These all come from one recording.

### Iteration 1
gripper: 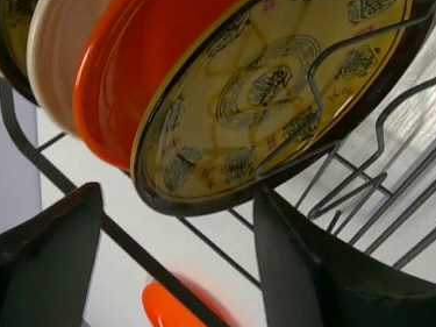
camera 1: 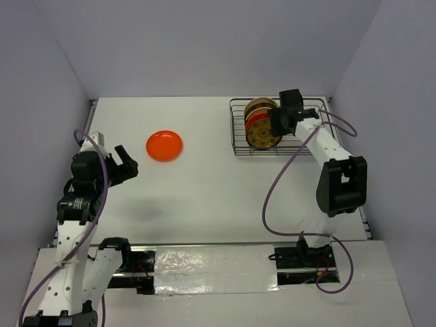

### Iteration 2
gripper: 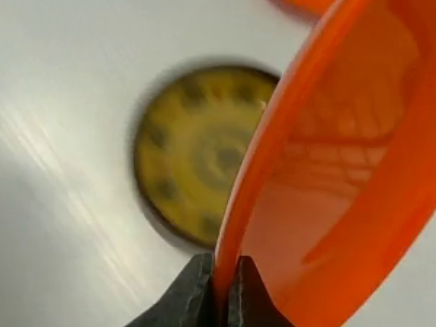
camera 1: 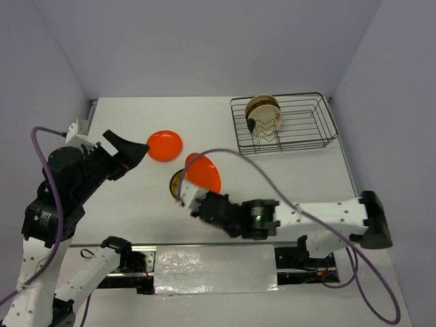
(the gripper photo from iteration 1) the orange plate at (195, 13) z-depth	16.9 centimetres
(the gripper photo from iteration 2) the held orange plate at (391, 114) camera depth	19.2 centimetres
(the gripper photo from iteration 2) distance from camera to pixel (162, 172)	40.9 centimetres
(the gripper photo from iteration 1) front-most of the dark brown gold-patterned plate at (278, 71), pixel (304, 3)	pixel (304, 3)
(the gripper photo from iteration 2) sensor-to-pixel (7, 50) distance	41.8 centimetres
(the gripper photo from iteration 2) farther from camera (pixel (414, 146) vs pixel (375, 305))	pixel (375, 305)
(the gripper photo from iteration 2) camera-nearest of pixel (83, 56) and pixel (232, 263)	pixel (232, 263)
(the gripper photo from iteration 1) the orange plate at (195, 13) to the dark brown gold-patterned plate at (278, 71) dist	4.9 centimetres
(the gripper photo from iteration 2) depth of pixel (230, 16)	46.7 centimetres
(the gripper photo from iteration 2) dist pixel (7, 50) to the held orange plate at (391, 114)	31.4 centimetres
